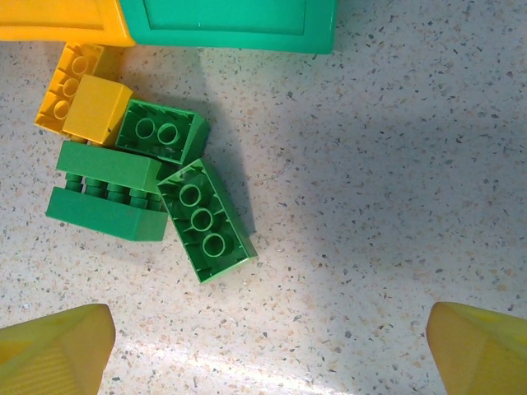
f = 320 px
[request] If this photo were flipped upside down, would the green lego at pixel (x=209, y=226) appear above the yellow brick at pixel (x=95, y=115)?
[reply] Yes.
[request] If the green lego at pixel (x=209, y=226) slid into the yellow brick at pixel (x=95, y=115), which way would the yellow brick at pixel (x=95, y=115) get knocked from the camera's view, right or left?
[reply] Left.
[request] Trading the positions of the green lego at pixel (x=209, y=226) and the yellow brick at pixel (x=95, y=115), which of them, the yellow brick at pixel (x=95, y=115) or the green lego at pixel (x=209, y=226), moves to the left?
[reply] The green lego.
